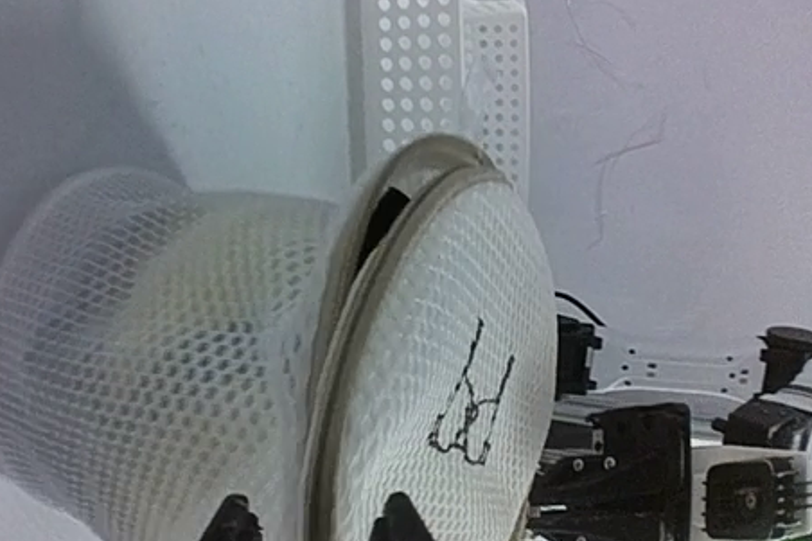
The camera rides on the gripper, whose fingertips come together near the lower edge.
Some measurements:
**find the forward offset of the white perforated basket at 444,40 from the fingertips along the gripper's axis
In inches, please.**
14.1 inches

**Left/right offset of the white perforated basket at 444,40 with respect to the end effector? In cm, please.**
8.4 centimeters right

